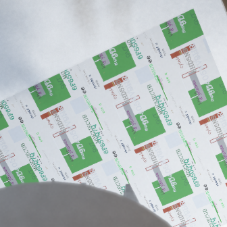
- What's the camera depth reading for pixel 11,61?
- Seen from the camera, pixel 11,61 lies at a depth of 25.0 centimetres.
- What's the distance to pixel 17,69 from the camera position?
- The camera is separated from pixel 17,69 by 25.0 centimetres.
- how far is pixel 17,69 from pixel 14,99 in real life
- Pixel 14,99 and pixel 17,69 sit about 2.8 centimetres from each other.
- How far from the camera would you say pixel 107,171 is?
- Pixel 107,171 has a depth from the camera of 24.9 centimetres.
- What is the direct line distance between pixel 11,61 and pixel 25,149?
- The estimated distance from pixel 25,149 to pixel 11,61 is 8.7 centimetres.
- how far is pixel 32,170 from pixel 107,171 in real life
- Pixel 107,171 and pixel 32,170 are 7.7 centimetres apart.
